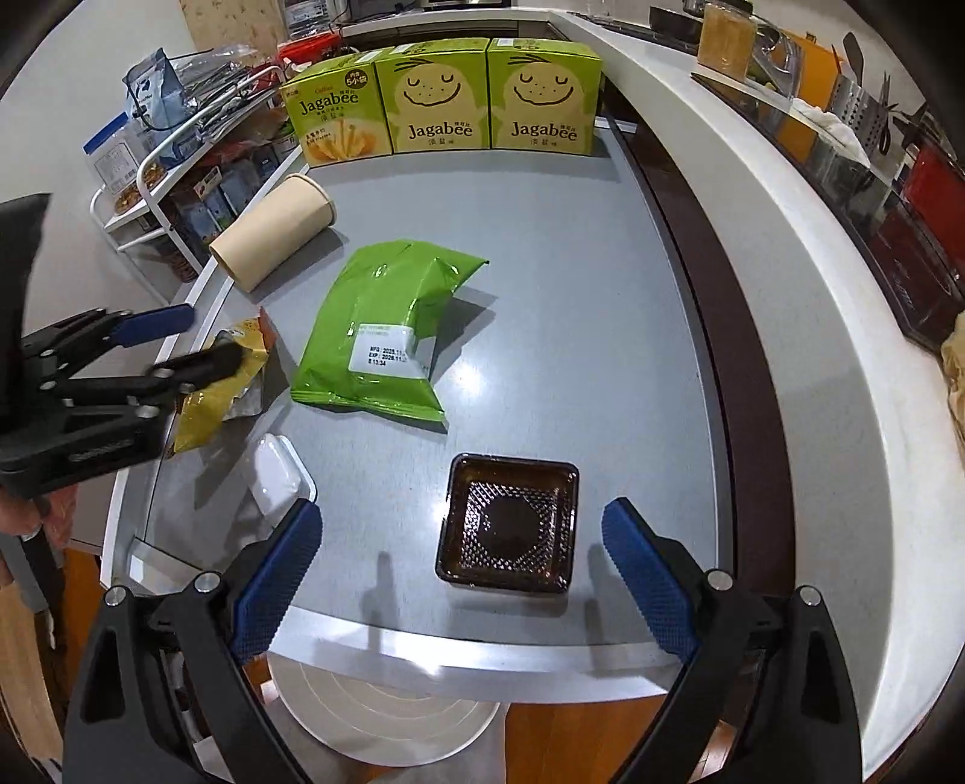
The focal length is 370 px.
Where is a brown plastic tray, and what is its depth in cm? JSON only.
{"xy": [507, 534], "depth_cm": 14.5}
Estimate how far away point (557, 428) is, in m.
0.182
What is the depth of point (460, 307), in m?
0.220
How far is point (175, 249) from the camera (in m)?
0.516
